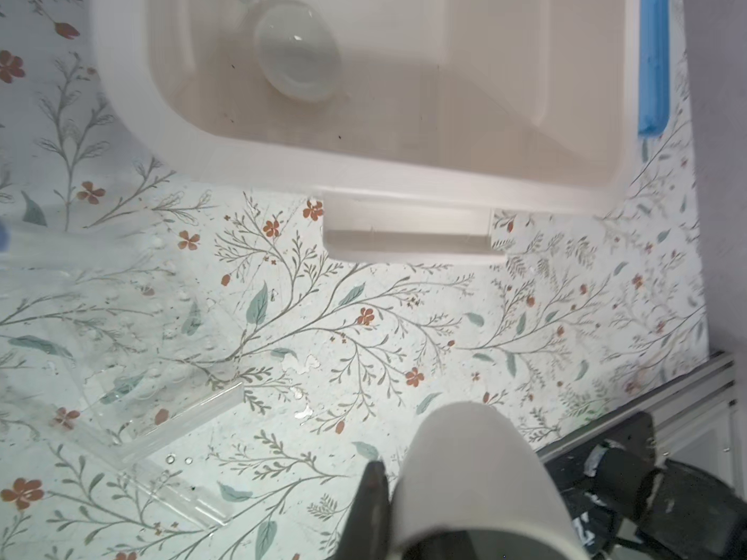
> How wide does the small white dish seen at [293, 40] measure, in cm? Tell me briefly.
Somewhere near 6.3 cm.
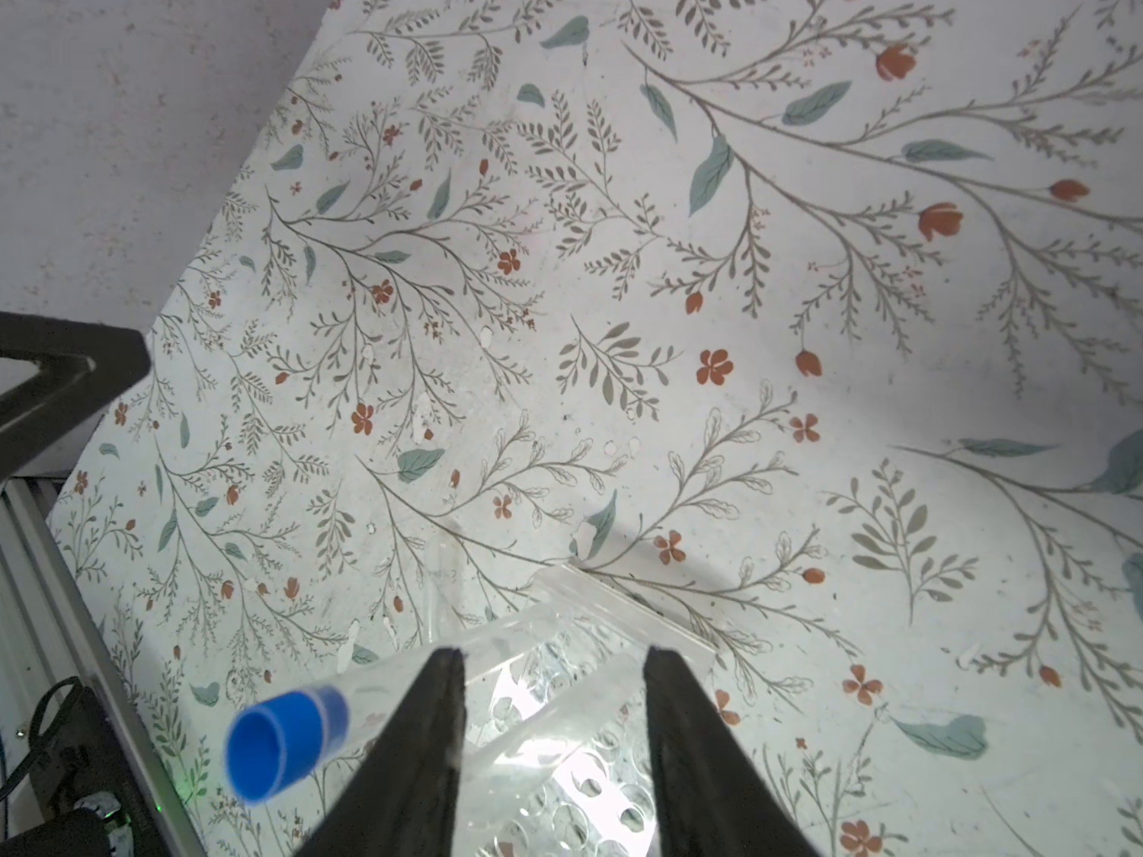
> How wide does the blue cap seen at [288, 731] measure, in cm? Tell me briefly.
Somewhere near 1.5 cm.
